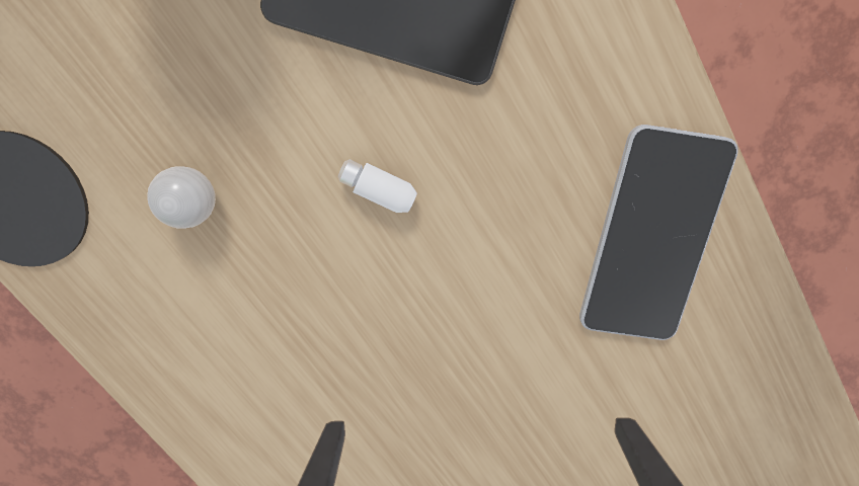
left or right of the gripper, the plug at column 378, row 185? left
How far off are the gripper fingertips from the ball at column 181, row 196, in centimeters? 28.9 cm
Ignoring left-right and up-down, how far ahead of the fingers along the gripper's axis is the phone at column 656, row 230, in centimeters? 26.2 cm
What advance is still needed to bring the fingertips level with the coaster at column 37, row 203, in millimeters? 265 mm
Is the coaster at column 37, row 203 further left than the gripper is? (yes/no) yes
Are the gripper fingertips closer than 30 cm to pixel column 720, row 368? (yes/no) no
